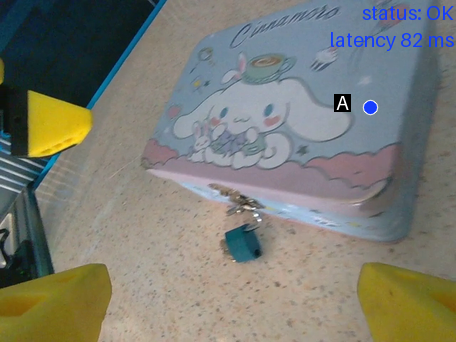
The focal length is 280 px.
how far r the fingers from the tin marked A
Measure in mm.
90 mm.
